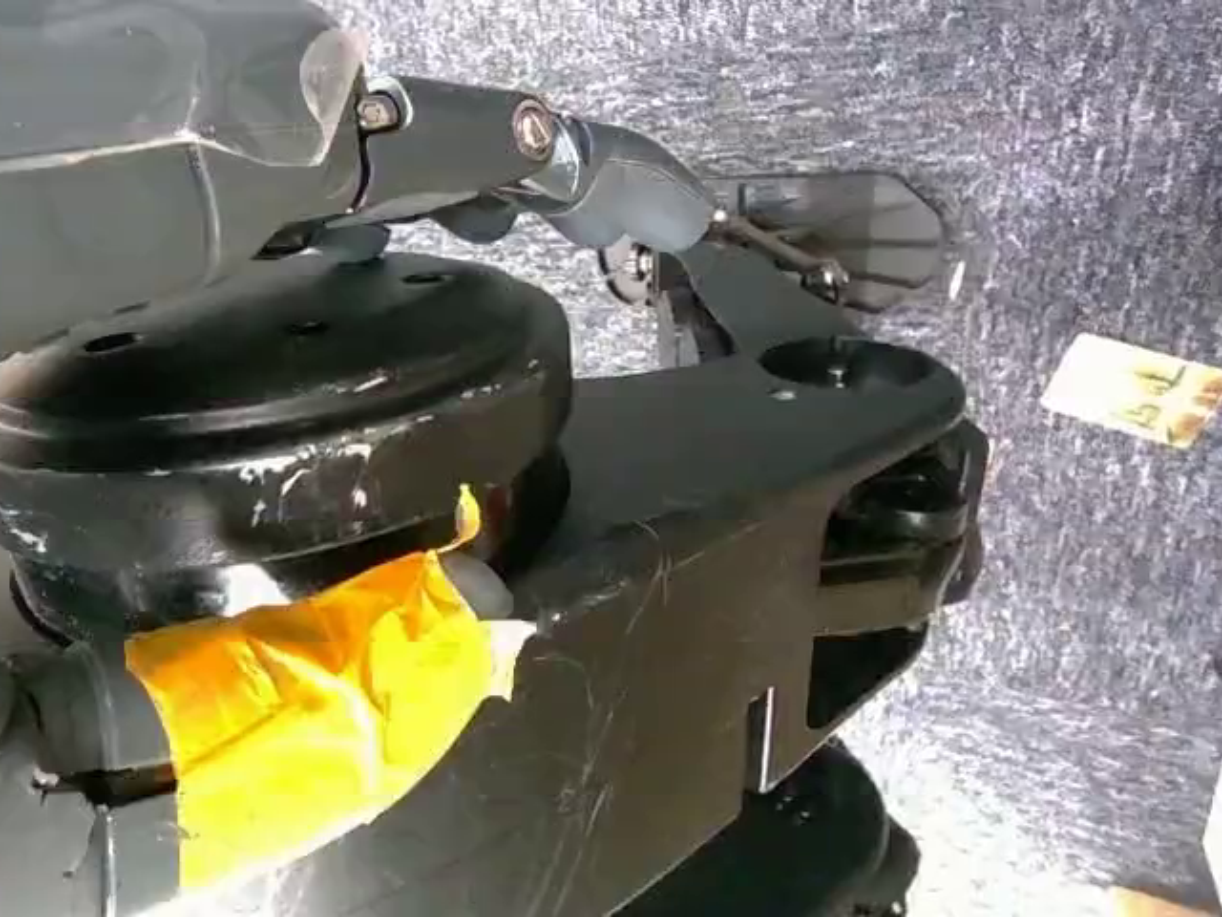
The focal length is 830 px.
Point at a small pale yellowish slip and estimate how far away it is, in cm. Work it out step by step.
Pixel: (1137, 388)
Edge pixels: (1127, 431), (1149, 350)
Size in the image = √((1149 - 1127)² + (431 - 350)²) = 84 px
Physical size ≈ 5.8 cm
Depth = focal length · physical size / size in the image = 830 · 5.8 / 84 = 57.3 cm
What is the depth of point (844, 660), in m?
0.24
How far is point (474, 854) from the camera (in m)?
0.16
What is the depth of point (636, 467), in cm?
18.6
